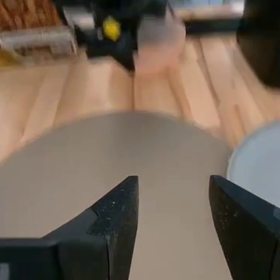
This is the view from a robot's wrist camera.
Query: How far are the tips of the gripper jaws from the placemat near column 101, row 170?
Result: 25.5cm.
